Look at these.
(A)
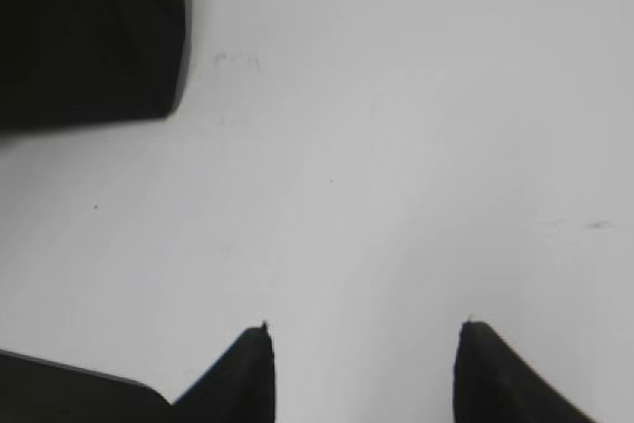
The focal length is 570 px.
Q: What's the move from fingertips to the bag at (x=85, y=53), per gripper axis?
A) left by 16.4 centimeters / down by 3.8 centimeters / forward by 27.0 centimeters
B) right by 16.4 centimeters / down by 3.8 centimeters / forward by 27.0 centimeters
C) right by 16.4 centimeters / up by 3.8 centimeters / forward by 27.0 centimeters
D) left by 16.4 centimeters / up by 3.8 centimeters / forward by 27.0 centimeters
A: D) left by 16.4 centimeters / up by 3.8 centimeters / forward by 27.0 centimeters
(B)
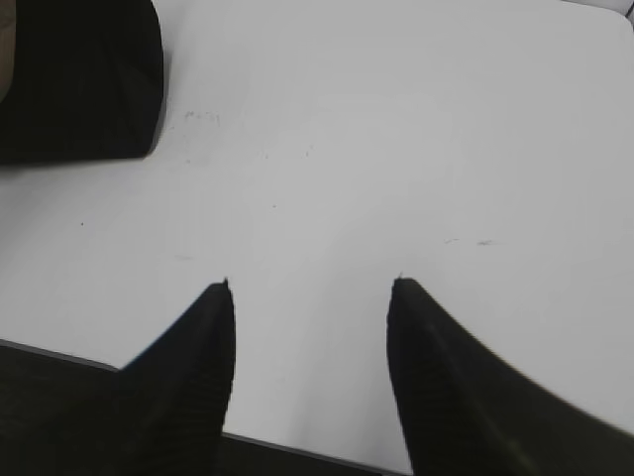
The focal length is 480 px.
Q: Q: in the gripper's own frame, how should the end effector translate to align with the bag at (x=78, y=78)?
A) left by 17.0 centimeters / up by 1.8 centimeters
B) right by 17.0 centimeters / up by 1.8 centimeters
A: A) left by 17.0 centimeters / up by 1.8 centimeters
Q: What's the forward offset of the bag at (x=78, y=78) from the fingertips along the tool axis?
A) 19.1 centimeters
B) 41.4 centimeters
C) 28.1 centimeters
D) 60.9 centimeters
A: C) 28.1 centimeters
